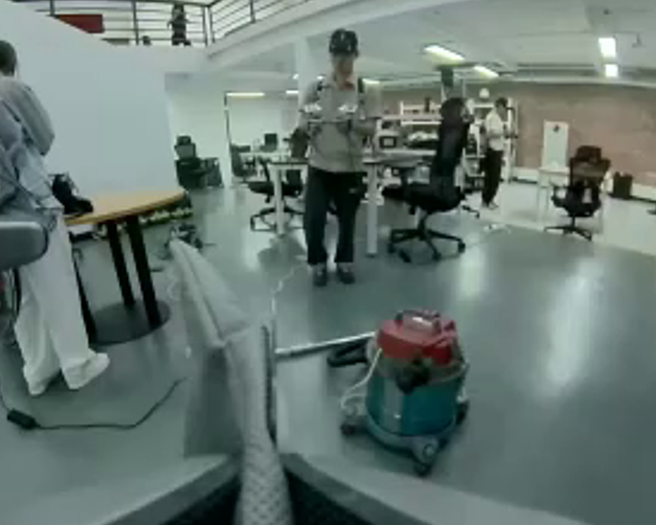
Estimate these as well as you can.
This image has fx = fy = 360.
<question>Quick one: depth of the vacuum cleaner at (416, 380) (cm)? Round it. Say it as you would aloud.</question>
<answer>ninety-eight centimetres</answer>
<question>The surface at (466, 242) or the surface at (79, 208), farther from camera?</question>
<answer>the surface at (466, 242)</answer>
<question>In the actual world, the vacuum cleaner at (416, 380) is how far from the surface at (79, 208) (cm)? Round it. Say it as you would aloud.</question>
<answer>one hundred fifty-eight centimetres</answer>
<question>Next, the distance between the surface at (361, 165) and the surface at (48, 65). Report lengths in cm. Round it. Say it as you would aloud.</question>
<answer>three hundred fifty-three centimetres</answer>
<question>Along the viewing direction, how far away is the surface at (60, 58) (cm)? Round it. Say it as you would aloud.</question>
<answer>three hundred one centimetres</answer>
